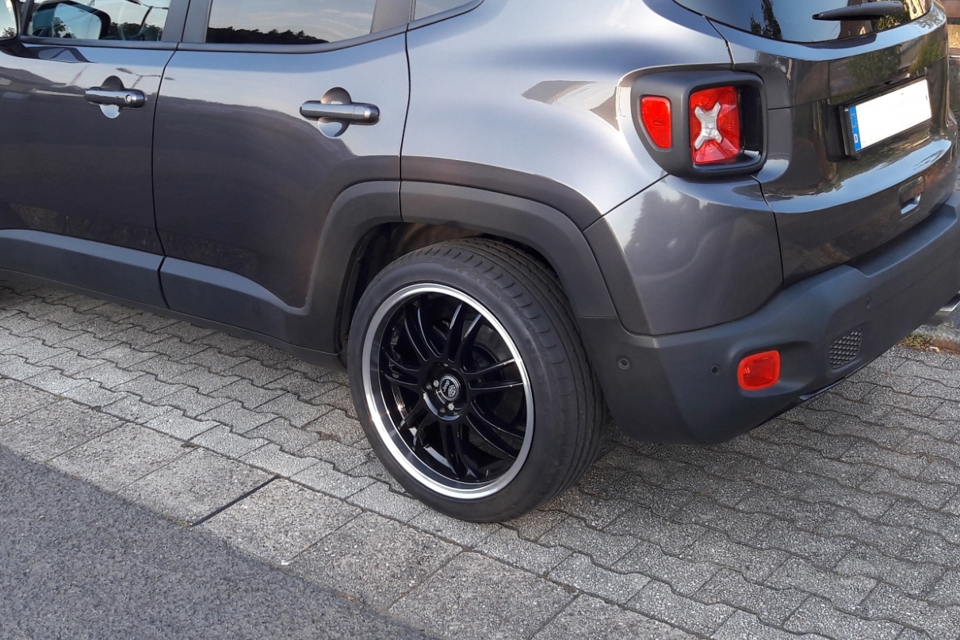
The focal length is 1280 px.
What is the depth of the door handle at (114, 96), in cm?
361.0
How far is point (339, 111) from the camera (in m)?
3.069
